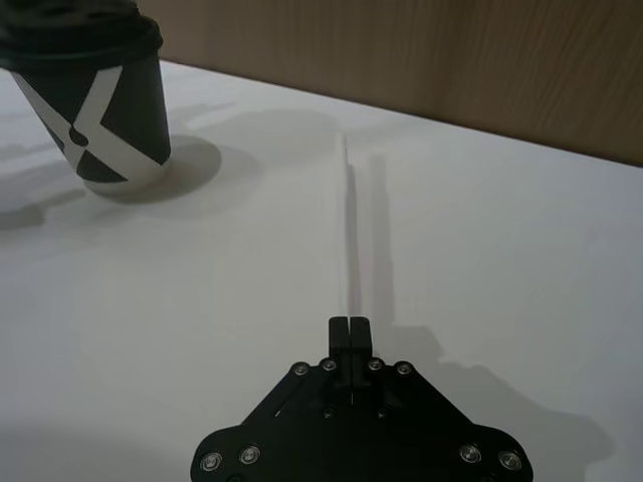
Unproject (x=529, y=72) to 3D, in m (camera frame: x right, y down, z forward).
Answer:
(0.161, -0.132, 0.306)

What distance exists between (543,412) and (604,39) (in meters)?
0.26

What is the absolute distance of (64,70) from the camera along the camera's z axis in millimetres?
202

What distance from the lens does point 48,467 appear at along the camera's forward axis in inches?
5.75

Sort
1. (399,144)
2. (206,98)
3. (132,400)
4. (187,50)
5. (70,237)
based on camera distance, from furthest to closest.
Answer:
(187,50), (206,98), (399,144), (70,237), (132,400)

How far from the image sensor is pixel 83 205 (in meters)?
0.24

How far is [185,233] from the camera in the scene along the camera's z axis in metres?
0.23

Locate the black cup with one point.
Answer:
(95, 111)

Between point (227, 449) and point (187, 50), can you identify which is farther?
point (187, 50)

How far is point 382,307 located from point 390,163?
12.7cm

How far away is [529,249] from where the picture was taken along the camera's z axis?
0.760ft

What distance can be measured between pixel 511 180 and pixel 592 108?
0.10m

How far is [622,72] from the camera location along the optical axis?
0.28 meters

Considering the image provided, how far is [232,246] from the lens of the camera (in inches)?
8.91

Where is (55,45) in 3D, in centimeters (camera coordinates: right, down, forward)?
(-13.3, -9.8, 19.5)

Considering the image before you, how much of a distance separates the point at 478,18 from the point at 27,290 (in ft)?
1.13

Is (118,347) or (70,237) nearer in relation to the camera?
(118,347)

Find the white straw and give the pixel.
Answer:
(343, 221)

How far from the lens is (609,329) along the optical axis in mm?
194
